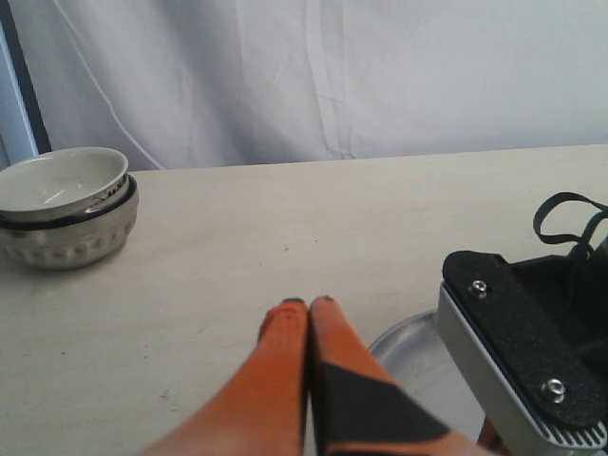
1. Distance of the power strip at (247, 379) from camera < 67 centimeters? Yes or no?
Power strip not found
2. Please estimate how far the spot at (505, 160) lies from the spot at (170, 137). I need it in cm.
51.2 centimeters
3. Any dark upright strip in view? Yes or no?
Yes
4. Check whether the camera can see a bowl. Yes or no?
Yes
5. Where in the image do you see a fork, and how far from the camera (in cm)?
Not visible
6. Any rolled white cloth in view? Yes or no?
No
